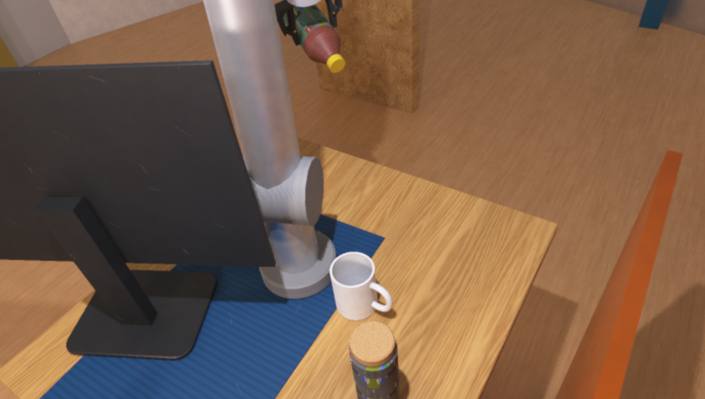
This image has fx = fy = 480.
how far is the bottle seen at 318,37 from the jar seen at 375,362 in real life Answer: 555 mm
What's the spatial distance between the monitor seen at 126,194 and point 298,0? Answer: 403 mm
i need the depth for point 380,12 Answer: 2084 mm
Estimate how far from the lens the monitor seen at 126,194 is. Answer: 621 mm
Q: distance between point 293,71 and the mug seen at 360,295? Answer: 2229 mm
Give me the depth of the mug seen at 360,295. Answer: 739 mm
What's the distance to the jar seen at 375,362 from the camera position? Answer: 568 mm
